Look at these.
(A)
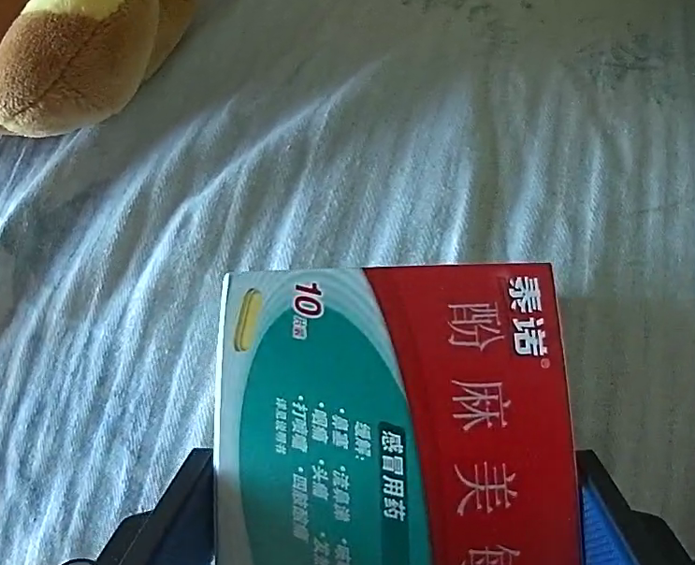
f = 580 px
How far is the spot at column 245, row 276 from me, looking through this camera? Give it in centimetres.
11.7
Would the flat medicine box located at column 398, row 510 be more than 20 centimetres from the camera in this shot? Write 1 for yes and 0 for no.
0
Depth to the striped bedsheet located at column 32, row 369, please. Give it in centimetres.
14.2
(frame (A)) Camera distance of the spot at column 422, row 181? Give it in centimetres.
14.9
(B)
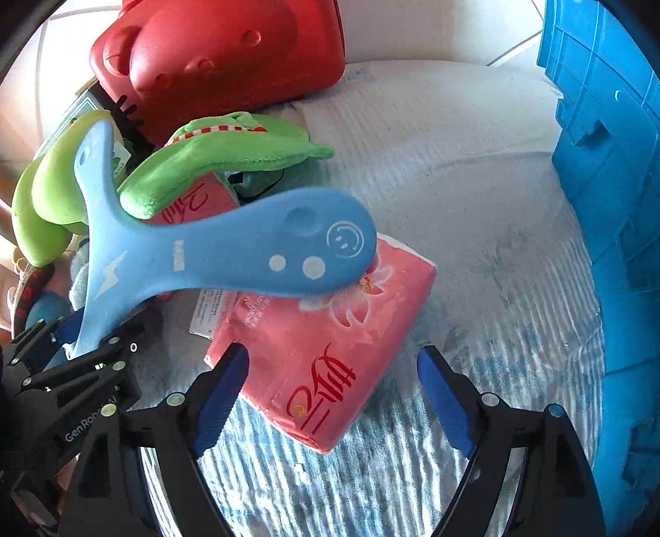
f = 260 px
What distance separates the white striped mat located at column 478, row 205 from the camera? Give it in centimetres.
18.8
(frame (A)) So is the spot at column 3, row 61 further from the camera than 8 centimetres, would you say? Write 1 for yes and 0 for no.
1
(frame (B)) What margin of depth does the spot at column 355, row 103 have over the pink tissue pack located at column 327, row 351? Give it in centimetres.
15.1
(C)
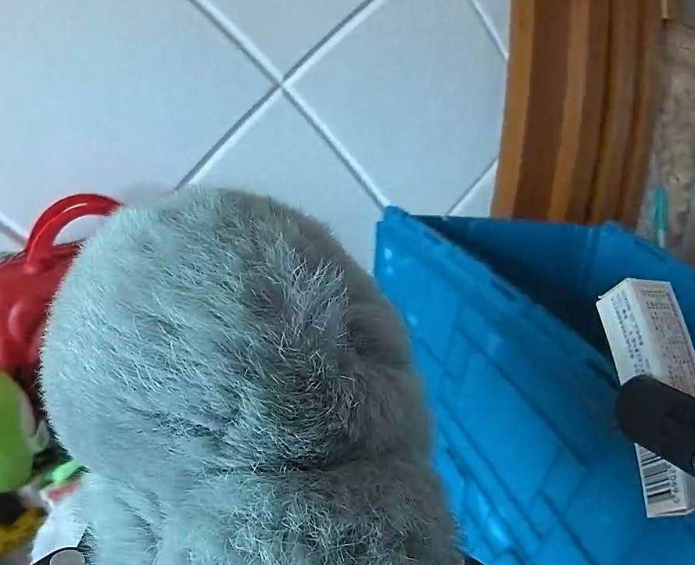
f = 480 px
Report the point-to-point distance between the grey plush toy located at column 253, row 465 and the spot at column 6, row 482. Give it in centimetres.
49.2
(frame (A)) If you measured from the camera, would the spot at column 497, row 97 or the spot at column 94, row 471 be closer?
spot at column 94, row 471
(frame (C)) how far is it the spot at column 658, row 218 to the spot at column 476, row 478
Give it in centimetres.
112.5
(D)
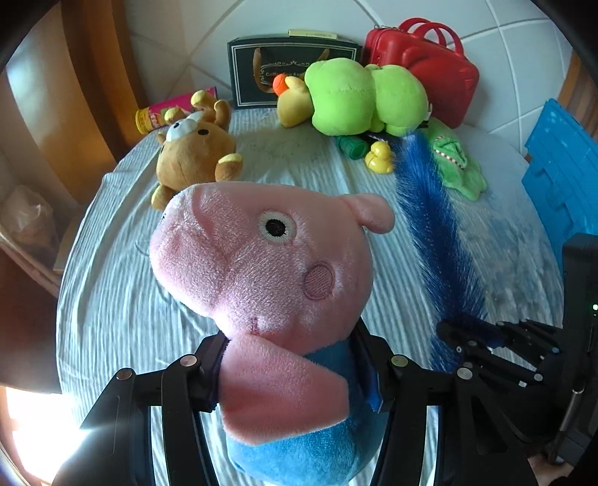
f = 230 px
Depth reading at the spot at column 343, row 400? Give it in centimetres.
6.7
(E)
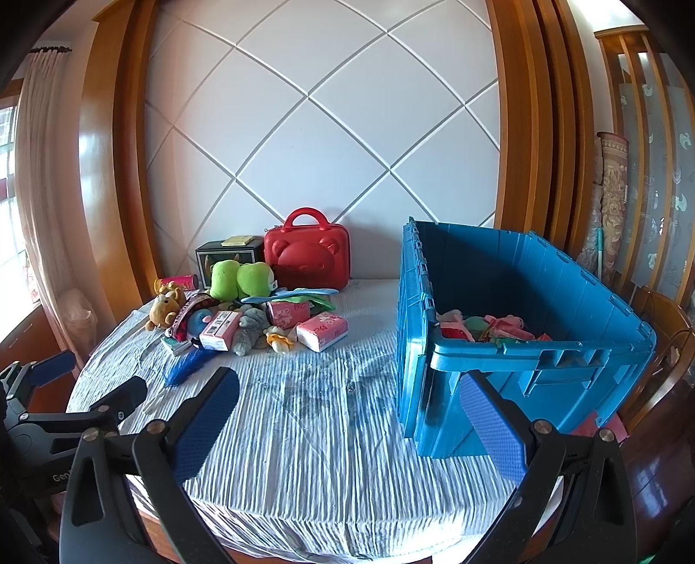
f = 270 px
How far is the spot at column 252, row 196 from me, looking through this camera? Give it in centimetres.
95.4
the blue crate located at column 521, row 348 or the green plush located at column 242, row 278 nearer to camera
blue crate
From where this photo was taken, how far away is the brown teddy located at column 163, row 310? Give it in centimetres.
72.1
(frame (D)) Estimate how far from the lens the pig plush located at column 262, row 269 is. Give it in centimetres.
7.8
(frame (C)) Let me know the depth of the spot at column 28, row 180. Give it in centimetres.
55.1
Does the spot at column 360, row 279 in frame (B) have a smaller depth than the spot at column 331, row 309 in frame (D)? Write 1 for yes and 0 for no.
0
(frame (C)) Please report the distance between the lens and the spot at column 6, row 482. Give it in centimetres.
37.5
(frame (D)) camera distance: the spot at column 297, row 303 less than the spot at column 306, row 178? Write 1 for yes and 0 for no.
1
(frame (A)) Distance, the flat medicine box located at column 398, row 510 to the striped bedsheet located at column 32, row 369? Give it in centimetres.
10.9
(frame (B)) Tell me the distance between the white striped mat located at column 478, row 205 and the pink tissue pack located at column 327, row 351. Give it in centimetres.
17.4
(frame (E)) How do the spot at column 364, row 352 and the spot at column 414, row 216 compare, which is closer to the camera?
spot at column 364, row 352
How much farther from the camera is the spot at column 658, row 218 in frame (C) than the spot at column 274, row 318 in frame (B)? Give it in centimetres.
99.3
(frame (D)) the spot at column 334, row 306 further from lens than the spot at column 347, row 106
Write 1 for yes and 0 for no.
0
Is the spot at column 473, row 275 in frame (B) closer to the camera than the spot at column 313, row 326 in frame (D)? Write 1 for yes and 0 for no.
0
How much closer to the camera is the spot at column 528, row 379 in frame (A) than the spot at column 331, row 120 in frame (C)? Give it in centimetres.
65.5
